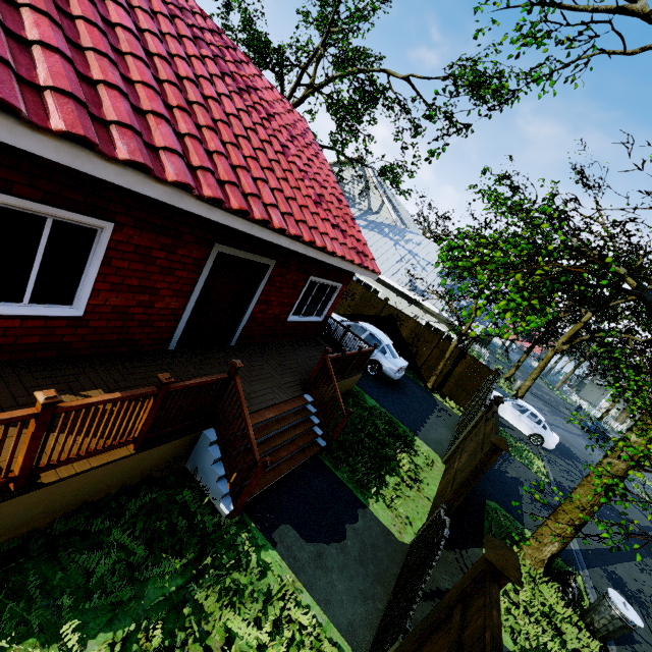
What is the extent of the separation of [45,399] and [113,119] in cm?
283

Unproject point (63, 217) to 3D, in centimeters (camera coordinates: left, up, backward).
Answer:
(300, 124, -373)

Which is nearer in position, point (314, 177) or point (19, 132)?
point (19, 132)

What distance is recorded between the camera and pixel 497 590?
8.87 ft

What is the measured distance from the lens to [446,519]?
5.07 metres

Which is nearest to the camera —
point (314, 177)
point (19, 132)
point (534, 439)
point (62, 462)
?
point (19, 132)

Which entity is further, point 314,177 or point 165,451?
point 314,177

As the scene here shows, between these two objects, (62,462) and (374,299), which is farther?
(374,299)

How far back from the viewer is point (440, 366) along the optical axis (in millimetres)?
15531

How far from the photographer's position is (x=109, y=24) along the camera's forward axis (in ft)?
13.9

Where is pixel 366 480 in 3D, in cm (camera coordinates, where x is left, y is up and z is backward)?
(-86, -330, -696)

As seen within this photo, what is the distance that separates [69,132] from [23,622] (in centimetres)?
426

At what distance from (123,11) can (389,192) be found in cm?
2434

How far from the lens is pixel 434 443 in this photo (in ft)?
35.2

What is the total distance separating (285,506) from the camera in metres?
5.36

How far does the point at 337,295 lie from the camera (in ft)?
34.9

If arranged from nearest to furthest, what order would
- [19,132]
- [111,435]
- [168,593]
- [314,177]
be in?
[19,132], [168,593], [111,435], [314,177]

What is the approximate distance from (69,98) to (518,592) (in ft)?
34.2

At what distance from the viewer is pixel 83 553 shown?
136 inches

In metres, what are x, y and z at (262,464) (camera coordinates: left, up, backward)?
(0.86, -1.85, -4.38)

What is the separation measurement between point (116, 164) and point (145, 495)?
12.9 feet

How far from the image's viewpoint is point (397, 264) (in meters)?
19.6

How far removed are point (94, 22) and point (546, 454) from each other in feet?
72.9
